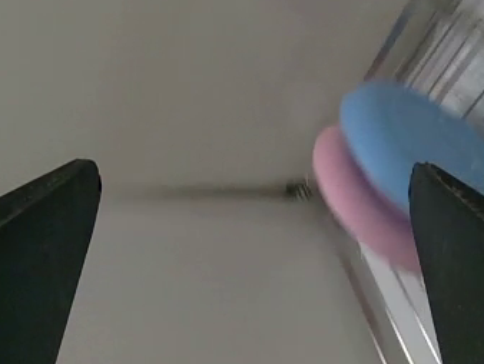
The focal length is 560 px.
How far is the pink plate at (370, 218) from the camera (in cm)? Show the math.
Real size ≈ 15.1 cm
Edges: (316, 142), (408, 270)
Size in the image = sqrt((408 - 316)^2 + (270 - 142)^2) = 158 px
Depth = focal length * real size / size in the image = 560 * 15.1 / 158 = 53.5 cm
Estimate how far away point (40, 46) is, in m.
0.553
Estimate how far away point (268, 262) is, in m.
0.800
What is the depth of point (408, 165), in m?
0.492
